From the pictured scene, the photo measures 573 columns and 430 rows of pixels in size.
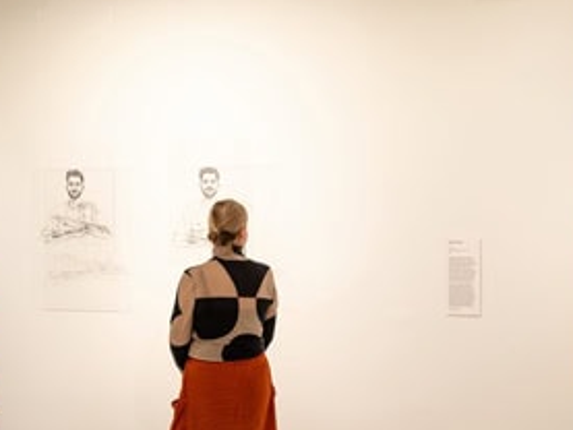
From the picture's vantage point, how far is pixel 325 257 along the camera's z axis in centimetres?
850

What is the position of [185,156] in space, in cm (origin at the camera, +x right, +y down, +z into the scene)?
(-53, -31, 876)

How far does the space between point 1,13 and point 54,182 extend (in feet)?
3.21

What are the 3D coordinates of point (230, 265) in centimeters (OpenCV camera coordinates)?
(-25, 23, 754)

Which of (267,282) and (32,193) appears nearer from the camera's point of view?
(267,282)

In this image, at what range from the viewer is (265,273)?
760cm

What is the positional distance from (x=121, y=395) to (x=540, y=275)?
235 cm

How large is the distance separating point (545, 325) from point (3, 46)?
3309mm

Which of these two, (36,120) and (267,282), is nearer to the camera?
(267,282)

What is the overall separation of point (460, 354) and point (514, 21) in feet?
5.38

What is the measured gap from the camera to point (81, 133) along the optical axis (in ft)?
29.5

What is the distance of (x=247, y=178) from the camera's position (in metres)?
8.64

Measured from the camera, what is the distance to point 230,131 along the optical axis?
341 inches

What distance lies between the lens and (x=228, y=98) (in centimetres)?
869

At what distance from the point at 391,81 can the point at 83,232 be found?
1.87m

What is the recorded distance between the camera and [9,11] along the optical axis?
914cm

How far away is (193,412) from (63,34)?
2495 millimetres

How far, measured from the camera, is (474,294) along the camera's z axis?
26.9ft

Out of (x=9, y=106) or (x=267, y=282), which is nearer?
(x=267, y=282)

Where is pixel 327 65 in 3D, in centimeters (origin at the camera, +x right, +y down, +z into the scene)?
(21, -76, 851)

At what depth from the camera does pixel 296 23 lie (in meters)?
8.58
